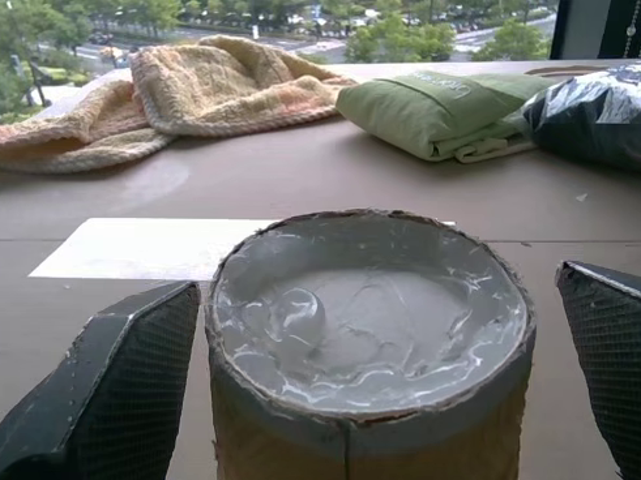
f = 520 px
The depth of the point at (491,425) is 7.2 cm.
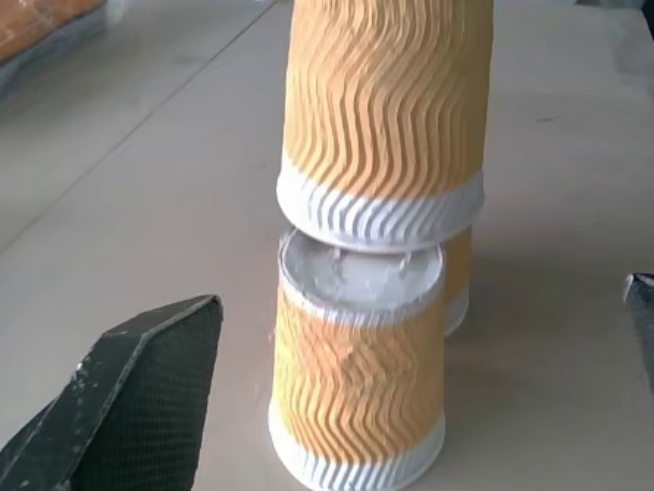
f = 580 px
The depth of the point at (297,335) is 17.4 cm.
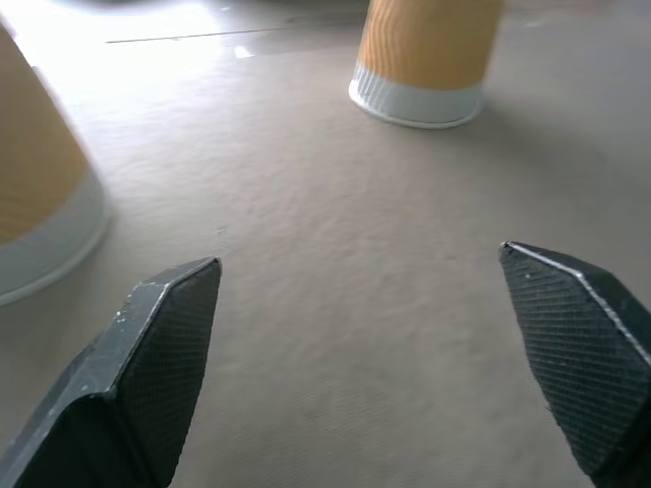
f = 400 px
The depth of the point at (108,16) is 25.0 cm.
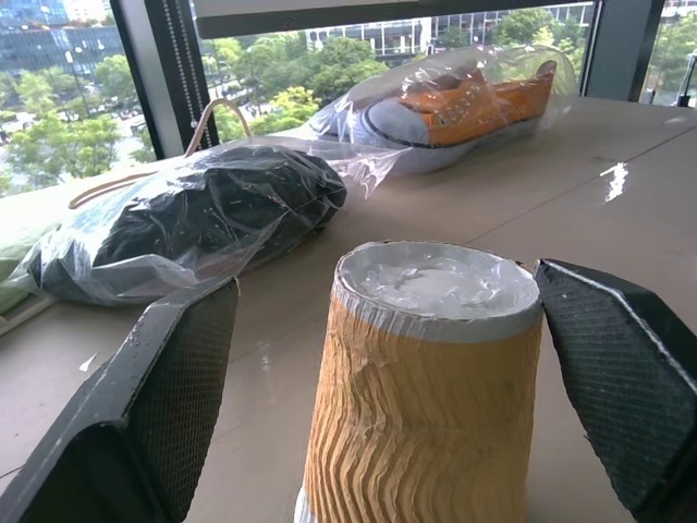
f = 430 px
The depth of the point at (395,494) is 9.3 cm.
